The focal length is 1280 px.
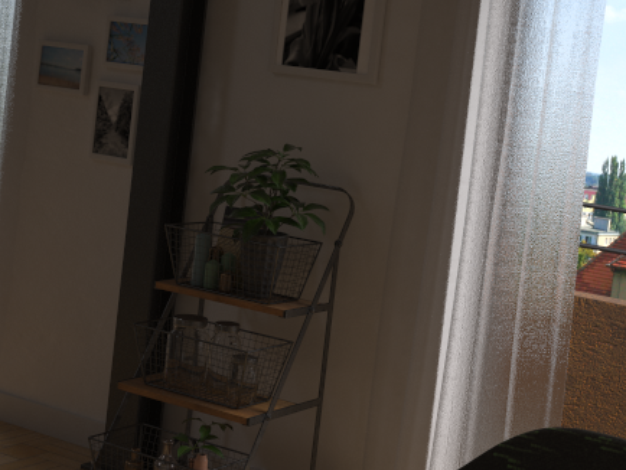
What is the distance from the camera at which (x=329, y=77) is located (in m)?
4.10

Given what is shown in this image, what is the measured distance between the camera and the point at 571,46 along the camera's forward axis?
361 centimetres

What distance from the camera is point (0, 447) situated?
467 cm

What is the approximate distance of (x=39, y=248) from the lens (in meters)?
4.87

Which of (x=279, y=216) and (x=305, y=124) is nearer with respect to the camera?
(x=279, y=216)

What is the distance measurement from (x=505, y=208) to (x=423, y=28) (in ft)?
2.05

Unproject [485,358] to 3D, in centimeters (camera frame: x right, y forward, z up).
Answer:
(50, 374, -36)

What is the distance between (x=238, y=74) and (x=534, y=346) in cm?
139

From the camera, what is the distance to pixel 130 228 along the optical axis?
4.39 metres

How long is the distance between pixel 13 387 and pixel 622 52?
261cm

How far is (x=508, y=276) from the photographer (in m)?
3.75

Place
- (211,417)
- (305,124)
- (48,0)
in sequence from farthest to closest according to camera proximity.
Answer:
(48,0), (211,417), (305,124)

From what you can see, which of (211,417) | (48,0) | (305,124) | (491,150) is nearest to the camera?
(491,150)

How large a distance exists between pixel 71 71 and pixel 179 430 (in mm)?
1348

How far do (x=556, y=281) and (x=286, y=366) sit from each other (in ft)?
2.75

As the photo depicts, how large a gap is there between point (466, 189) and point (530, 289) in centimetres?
38

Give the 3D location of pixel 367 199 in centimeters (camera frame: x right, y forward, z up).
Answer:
(17, 407, 11)

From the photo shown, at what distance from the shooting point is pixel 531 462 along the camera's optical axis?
7.85 feet

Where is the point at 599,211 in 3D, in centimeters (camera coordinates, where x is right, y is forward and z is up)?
(88, 388, 7)

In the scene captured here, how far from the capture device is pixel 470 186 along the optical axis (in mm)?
3786

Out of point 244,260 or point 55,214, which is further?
point 55,214

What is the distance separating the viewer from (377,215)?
13.3ft
